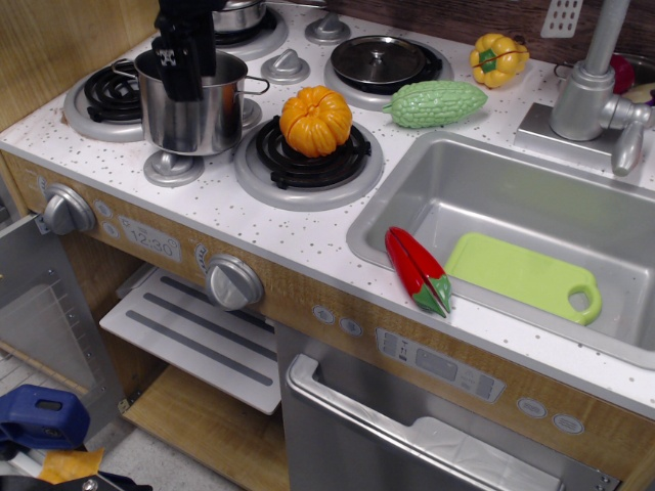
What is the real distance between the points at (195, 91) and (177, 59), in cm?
3.1
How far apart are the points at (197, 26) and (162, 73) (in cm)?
6.6
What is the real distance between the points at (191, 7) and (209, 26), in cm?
5.3
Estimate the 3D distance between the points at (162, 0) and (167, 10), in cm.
1.1
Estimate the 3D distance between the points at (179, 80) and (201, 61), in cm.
6.0
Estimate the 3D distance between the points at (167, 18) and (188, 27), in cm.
4.3
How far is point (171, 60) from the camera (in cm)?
43.9
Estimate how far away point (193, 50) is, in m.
0.451
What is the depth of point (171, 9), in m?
0.446
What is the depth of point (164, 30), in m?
0.428
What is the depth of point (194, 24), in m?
0.491
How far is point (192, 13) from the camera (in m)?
0.443
